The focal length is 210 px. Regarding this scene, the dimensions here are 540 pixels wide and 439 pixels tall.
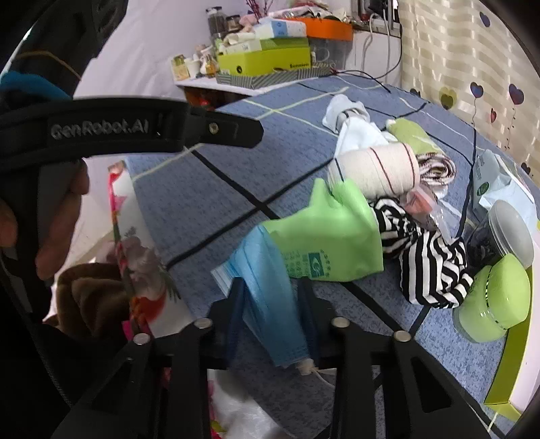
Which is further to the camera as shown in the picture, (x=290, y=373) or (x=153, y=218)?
(x=153, y=218)

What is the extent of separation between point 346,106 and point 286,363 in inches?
11.19

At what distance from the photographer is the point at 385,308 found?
0.124m

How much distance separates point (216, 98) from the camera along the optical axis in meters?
0.853

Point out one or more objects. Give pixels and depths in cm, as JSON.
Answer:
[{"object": "pleated blue face mask", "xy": [270, 287], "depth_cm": 10.9}]

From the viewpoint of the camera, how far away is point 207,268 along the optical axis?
155 mm

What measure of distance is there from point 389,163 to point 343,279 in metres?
0.098

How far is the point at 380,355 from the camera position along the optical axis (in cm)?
6.1

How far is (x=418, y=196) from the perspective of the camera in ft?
0.426

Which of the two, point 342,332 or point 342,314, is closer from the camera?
point 342,332

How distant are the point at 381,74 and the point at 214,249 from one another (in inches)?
32.84

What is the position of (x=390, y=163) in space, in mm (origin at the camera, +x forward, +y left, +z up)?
(140, -97, 52)

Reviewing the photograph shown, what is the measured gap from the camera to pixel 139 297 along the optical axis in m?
0.146

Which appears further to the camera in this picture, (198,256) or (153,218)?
(153,218)

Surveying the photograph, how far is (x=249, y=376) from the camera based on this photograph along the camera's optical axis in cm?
10.6

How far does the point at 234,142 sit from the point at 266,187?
99 millimetres

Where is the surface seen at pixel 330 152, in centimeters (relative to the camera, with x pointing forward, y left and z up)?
(23.2, -7.4, 9.3)

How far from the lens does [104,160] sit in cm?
77.4
